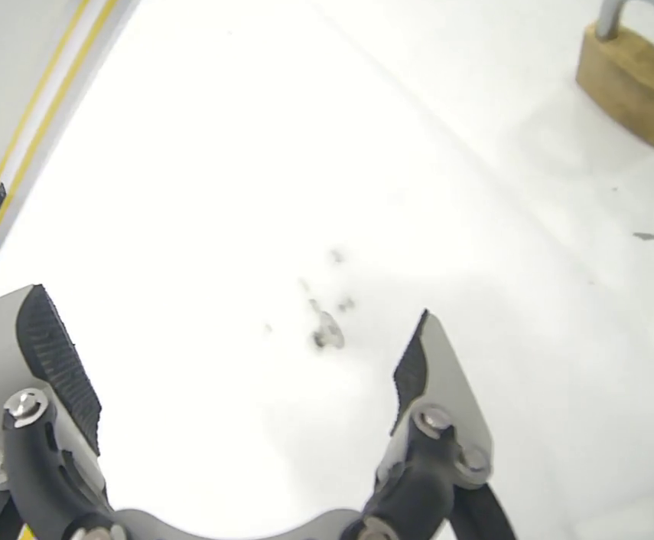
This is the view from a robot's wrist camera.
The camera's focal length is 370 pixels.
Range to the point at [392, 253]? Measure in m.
0.192 m
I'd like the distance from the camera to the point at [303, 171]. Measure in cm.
22.4 cm
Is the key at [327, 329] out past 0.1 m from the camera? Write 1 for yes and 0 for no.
1
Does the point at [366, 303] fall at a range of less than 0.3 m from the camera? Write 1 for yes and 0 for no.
1
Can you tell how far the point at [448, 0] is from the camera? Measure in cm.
20.9 cm
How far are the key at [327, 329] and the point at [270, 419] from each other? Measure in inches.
2.4 in
